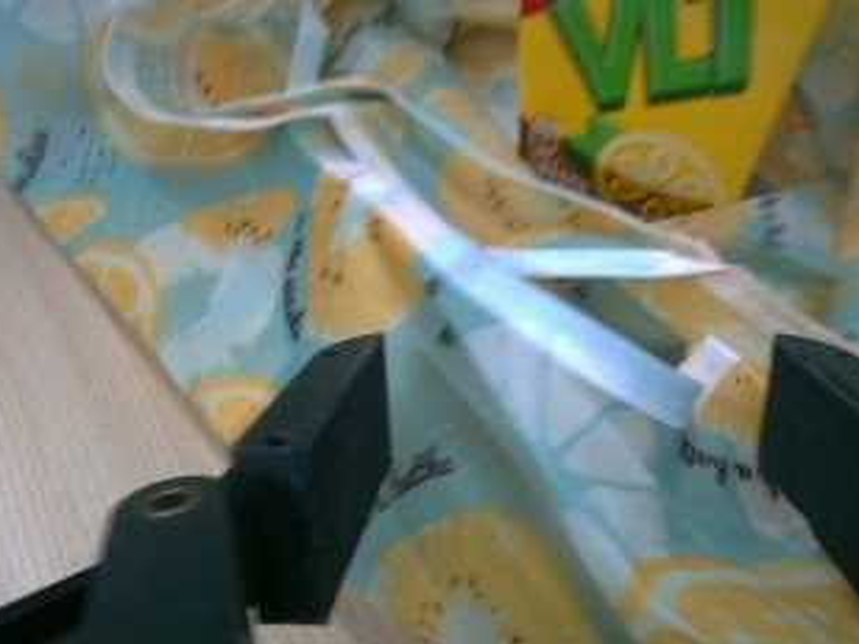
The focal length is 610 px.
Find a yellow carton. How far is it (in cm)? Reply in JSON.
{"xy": [656, 76], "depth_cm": 13.5}
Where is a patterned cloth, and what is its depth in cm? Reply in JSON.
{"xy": [288, 213], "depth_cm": 15.9}
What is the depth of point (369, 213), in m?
0.131
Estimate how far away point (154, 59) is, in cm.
17.4
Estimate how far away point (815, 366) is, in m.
0.084
